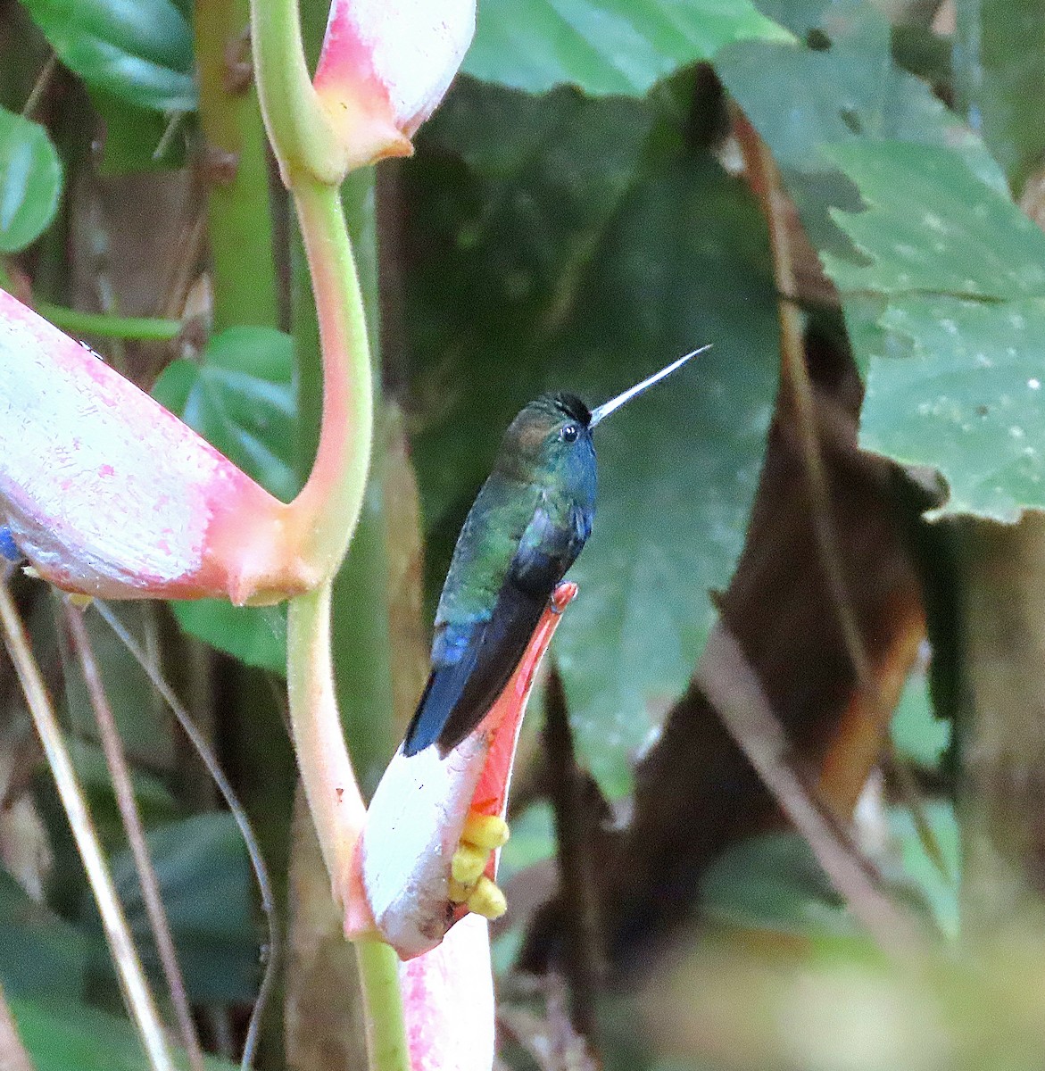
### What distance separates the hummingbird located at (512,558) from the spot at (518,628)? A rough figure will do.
19 mm

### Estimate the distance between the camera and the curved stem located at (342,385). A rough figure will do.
415 mm

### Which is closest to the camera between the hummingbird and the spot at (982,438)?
the hummingbird

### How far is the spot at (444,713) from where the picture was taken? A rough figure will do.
390 mm

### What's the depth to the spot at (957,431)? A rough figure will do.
586 mm

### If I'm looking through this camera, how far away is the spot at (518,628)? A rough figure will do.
393 mm

